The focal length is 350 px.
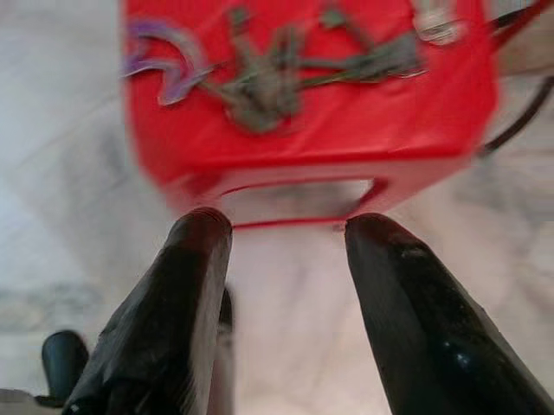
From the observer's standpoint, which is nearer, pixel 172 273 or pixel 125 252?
pixel 172 273

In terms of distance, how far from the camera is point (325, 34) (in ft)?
0.755

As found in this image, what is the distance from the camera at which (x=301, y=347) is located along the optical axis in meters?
0.604

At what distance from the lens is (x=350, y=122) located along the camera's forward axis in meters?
0.225

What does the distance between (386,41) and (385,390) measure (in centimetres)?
22.1

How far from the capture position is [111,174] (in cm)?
64.1

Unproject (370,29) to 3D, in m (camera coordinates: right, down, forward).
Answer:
(0.063, -0.116, 0.233)

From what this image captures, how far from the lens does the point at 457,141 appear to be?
233 millimetres

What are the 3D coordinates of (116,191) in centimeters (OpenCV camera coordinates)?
(-29.5, -2.1, 63.9)

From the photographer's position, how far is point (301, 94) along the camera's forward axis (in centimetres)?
22.2

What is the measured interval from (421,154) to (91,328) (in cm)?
62.5

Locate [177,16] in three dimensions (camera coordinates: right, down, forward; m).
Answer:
(-0.067, -0.124, 0.231)

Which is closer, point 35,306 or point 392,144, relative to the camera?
point 392,144

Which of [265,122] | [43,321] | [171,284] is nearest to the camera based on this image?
[171,284]

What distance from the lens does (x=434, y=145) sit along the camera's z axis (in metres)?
0.232

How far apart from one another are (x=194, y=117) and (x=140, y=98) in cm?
3.8

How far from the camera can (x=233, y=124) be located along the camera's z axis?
0.220 m

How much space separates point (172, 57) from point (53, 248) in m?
0.544

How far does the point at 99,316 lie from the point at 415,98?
2.038 feet

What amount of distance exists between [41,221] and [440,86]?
0.670 m

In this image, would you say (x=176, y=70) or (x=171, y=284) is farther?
(x=176, y=70)

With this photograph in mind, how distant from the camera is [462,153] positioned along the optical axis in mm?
236

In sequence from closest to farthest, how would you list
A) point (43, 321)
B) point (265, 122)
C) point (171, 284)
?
point (171, 284) < point (265, 122) < point (43, 321)
